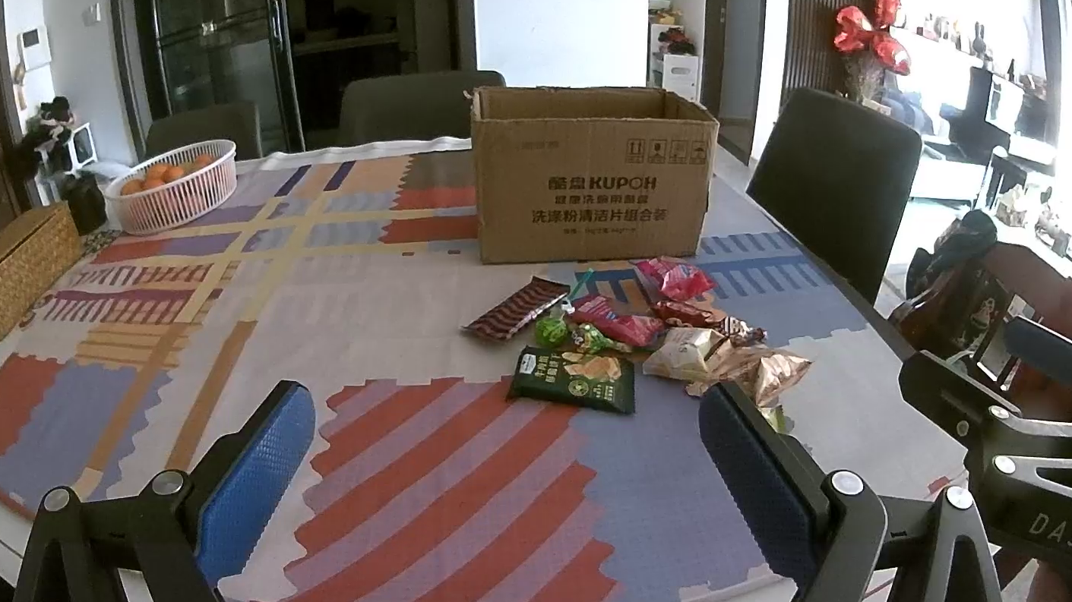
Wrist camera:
The span of the dark green cracker packet along its longest direction is 85 mm.
Of the dark green cracker packet and the cardboard box @ (577, 172), the one with the larger depth is the cardboard box.
